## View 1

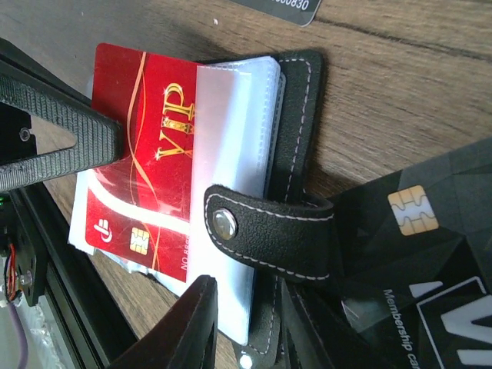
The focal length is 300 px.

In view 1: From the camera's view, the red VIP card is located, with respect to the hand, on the left.
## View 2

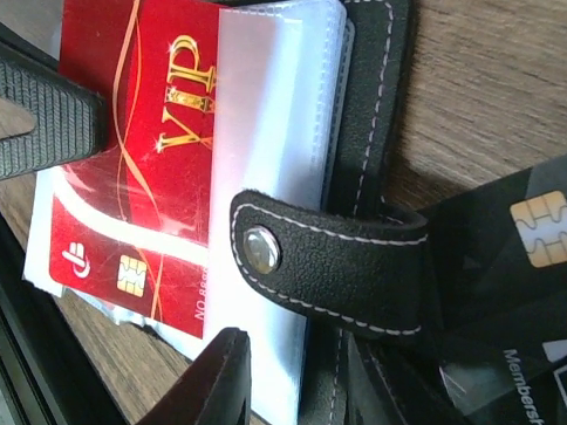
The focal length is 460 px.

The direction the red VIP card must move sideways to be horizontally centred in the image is right.
